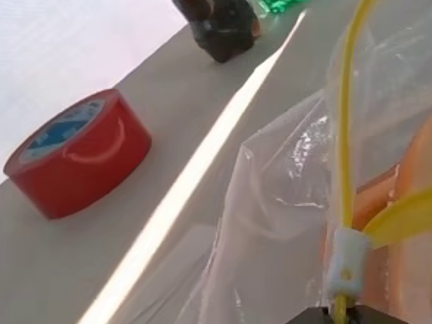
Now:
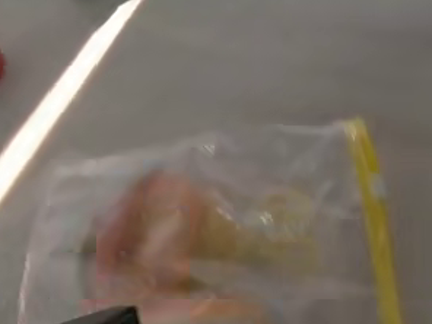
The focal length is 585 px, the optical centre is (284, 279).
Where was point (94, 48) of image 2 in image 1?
[232, 111]
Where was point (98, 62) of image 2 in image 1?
[236, 123]
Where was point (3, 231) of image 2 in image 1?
[139, 314]
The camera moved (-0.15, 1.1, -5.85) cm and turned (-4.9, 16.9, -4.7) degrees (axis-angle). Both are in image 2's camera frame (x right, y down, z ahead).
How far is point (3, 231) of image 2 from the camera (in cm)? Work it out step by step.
Same point in image 1: (139, 314)
Lens distortion: small
Corrected for the turn = (139, 314) rotated by (4.9, -16.9, 4.7) degrees = (-65, 244)
Disparity in x = -65 − 3 = -68 px
Pixels from centre = -65 − 284 = -349 px
Depth = (focal length × move right − pixels from centre × move ahead) ÷ disparity = (585 × (-0.15) − (-349) × (-5.85)) ÷ (-68) = (-87.75 − 2041.65) ÷ (-68) = -2129.4 ÷ (-68) = 31.3 cm
